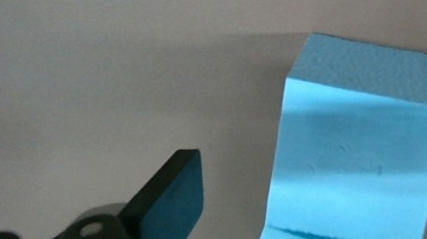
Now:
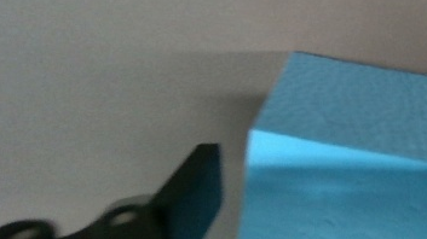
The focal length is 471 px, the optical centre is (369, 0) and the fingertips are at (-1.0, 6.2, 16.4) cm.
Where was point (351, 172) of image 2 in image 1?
[356, 109]
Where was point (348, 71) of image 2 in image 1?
[355, 47]
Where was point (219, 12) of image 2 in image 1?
[253, 2]
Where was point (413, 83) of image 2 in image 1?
[404, 56]
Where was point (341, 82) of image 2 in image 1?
[349, 53]
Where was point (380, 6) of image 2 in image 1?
out of view
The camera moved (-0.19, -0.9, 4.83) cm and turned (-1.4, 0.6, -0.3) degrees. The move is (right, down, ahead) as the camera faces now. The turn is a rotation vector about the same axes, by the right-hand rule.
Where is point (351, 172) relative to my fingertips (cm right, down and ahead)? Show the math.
Match in image 1: (356, 109)
Lens distortion: small
With the camera's turn undone = (356, 109) rotated by (1.4, -0.6, 0.3) degrees = (351, 97)
Shift in y = 97 - 172 = -75 px
Pixels from centre = 97 - 0 = 97 px
Depth = (focal length * move down - pixels from centre * move ahead) / shift = (471 * (-0.9) - 97 * 4.83) / (-75) = (-423.9 - 468.51) / (-75) = -892.41 / (-75) = 11.9 cm
Right of the camera = (x - centre x) * depth / focal length = (351 - 369) * 11.9 / 471 = -0.5 cm
Down from the camera = (y - centre y) * depth / focal length = (172 - 0) * 11.9 / 471 = 4.3 cm
From the fingertips = (right, down, depth) - fingertips = (-0.5, 4.3, 11.9) - (-1.0, 6.2, 16.4) = (0.5, -1.9, -4.5) cm
Between the fingers? no
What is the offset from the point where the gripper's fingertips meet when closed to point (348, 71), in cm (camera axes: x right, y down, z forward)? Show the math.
Match in image 1: (355, 47)
Lens distortion: small
With the camera's turn undone = (355, 47) rotated by (1.4, -0.6, 0.3) degrees = (350, 35)
Shift in y = 35 - 71 = -36 px
Pixels from centre = 35 - 0 = 35 px
Depth = (focal length * move down - pixels from centre * move ahead) / shift = (471 * (-0.9) - 35 * 4.83) / (-36) = (-423.9 - 169.05) / (-36) = -592.95 / (-36) = 16.5 cm
Right of the camera = (x - centre x) * depth / focal length = (348 - 369) * 16.5 / 471 = -0.7 cm
Down from the camera = (y - centre y) * depth / focal length = (71 - 0) * 16.5 / 471 = 2.5 cm
From the fingertips = (right, down, depth) - fingertips = (-0.7, 2.5, 16.5) - (-1.0, 6.2, 16.4) = (0.3, -3.7, 0.1) cm
Between the fingers? no
